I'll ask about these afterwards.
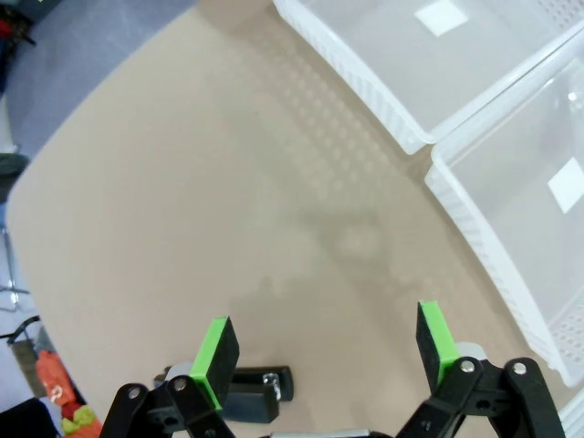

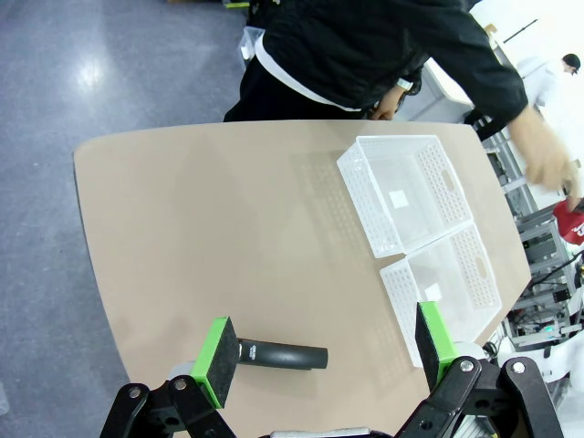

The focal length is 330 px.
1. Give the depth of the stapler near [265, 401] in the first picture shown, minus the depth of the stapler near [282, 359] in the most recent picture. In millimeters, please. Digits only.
-161
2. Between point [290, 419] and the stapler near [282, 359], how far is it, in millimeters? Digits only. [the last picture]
107
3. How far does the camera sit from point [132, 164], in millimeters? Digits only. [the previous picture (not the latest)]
304
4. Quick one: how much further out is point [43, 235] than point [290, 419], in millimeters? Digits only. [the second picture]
593
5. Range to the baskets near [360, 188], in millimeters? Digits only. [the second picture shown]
562
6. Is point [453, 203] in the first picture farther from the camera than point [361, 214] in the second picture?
no
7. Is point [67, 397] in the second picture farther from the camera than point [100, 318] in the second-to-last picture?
yes
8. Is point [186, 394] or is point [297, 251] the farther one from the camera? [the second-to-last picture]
point [297, 251]
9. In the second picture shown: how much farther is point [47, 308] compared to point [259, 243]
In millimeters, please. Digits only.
460
